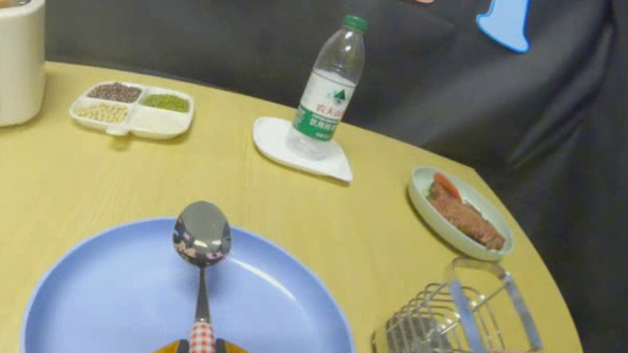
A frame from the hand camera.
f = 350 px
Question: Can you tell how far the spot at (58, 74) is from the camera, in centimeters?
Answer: ~46.8 centimeters.

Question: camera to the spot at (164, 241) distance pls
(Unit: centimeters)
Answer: ~23.2 centimeters.

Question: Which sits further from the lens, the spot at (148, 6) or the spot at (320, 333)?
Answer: The spot at (148, 6).

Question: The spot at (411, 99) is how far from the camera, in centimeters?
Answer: ~78.5 centimeters.

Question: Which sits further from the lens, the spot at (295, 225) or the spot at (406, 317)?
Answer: The spot at (295, 225).

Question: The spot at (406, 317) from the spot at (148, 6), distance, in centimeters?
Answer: ~74.9 centimeters.

